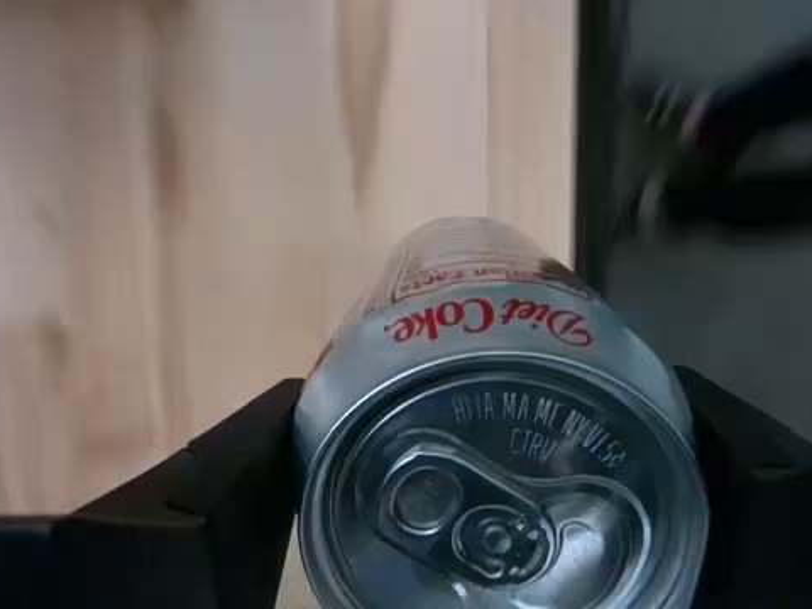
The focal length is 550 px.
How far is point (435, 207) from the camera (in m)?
0.304
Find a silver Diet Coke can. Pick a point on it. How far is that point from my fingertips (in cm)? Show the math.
Where the fingertips would meet: at (438, 404), depth ~ 11.0 cm
Silver Diet Coke can: at (499, 422), depth ~ 7.7 cm
Forward = object depth - fingertip depth = 7.7 - 11.0 = -3.3 cm
Right of the fingertips ~ 0.6 cm
Down from the fingertips ~ -0.3 cm
Straight-line distance = sqrt(forward**2 + right**2 + down**2) = sqrt((-3.3)**2 + 0.6**2 + (-0.3)**2) = 3.4 cm
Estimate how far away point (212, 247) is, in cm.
28.5
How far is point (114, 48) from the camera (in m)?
0.268
